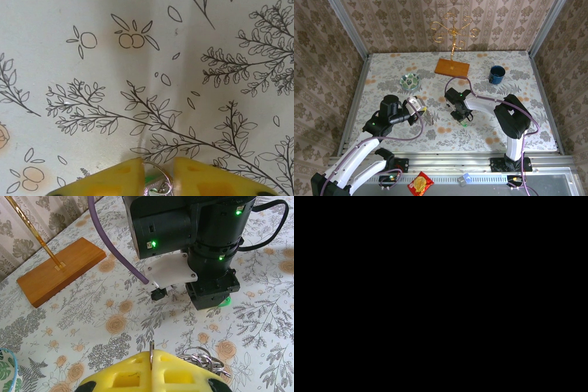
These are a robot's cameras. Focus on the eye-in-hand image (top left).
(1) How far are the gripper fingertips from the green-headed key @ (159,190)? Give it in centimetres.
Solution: 1.6
